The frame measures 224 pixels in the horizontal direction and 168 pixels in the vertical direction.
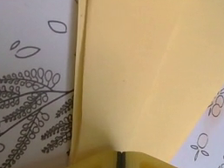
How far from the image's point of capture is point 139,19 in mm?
100

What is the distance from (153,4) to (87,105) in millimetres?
38

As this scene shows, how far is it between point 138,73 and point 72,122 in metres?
0.03

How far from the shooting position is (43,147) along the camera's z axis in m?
0.09

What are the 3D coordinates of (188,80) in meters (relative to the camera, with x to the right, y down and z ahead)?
(0.026, -0.001, 0.118)

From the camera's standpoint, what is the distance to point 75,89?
9.0 cm

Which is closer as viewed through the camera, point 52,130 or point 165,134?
point 52,130

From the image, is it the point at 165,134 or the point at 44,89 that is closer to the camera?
the point at 44,89

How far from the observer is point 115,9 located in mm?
94

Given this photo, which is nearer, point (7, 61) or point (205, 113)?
point (7, 61)

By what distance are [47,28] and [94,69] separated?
0.02 m

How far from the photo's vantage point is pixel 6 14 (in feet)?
0.25

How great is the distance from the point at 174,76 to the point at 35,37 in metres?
0.05

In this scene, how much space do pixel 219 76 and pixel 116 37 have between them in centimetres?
5.3

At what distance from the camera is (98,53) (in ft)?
0.30

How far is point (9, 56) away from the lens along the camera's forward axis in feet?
0.26

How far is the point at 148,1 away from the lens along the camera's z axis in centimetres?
10.2

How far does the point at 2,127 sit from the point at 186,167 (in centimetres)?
6.9

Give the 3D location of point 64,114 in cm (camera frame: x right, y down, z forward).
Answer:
(-1.2, 0.8, 8.9)

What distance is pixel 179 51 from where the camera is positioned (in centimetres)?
11.4

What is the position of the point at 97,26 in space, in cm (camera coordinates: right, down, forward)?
(-0.4, -1.6, 9.1)
